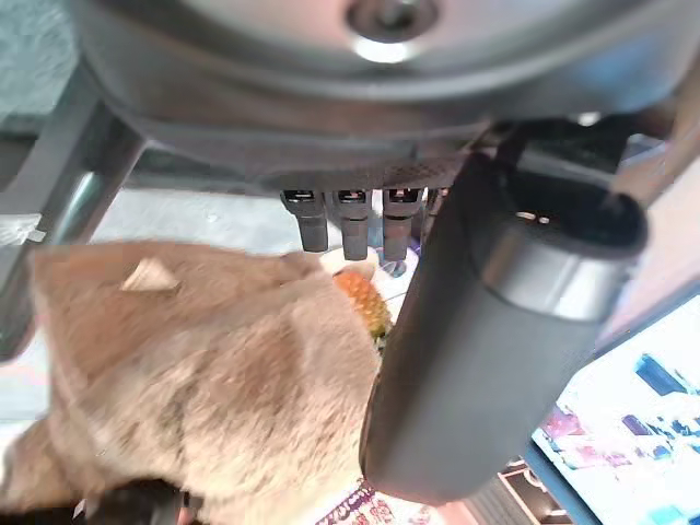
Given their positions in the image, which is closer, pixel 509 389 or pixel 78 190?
pixel 509 389

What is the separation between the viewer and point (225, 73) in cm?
4.7

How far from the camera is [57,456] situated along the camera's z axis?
126mm

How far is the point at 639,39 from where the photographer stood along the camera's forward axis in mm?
39

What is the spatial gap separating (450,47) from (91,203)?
30.2 centimetres

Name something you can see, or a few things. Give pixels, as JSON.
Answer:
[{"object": "cloth", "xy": [187, 373]}]

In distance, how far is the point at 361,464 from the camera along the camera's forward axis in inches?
3.93

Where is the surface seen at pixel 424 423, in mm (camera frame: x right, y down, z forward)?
(12, 32, 70)

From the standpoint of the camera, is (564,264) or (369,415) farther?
(369,415)

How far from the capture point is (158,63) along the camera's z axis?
0.046 meters

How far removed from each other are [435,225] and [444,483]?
65 mm

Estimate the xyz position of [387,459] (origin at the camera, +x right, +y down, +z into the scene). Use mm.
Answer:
(5, 46, 83)

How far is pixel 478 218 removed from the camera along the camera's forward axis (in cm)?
5.1

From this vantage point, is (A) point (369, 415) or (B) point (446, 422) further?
(A) point (369, 415)

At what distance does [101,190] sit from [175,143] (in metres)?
0.250

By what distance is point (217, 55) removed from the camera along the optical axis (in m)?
0.044

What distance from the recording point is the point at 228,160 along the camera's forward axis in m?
0.065

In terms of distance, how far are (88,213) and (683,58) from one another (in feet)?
1.090
